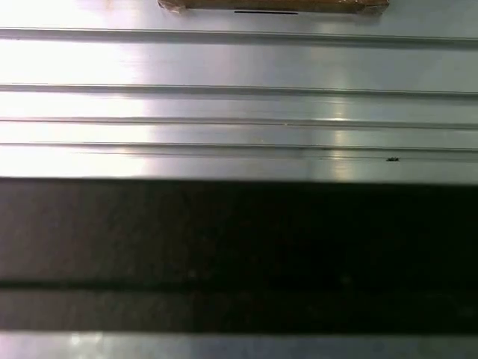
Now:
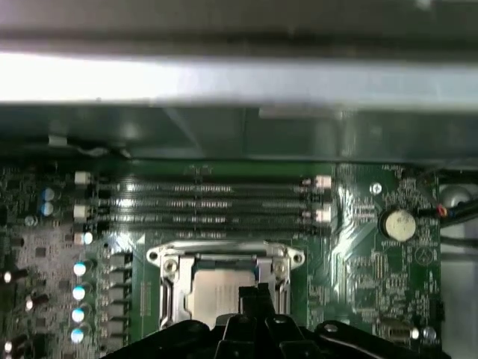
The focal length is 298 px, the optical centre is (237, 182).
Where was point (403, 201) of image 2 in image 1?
hidden
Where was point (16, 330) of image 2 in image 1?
out of view
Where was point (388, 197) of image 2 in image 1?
hidden
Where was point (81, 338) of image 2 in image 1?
out of view
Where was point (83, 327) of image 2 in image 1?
out of view
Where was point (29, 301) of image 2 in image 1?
out of view
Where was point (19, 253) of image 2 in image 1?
out of view
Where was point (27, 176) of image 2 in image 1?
out of view
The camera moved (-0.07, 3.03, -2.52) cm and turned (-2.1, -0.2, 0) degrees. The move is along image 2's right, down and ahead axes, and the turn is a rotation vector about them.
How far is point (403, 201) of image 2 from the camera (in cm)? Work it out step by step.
Match in image 1: hidden, so can't triangulate
Depth ~ 19.7 cm
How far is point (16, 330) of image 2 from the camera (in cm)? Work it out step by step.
Match in image 1: out of view, so can't triangulate
Depth ~ 19.0 cm
